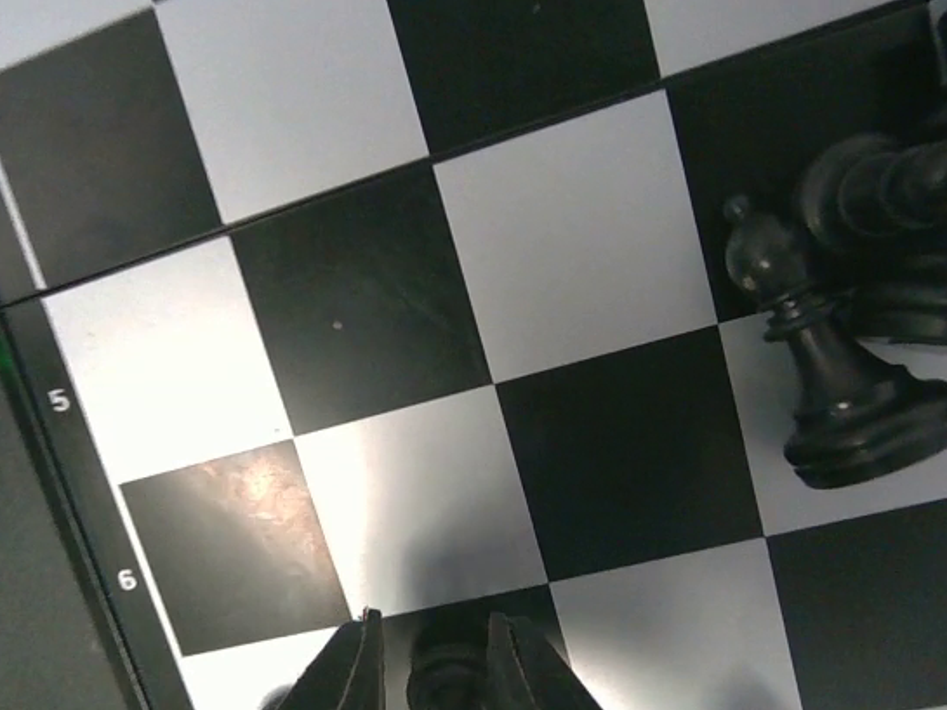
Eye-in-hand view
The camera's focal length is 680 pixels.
How do I reposition the tool tip sideways and up or down so it's aimed at the black pawn near column 447, row 670? Round it.
Answer: right: 0 centimetres and down: 1 centimetre
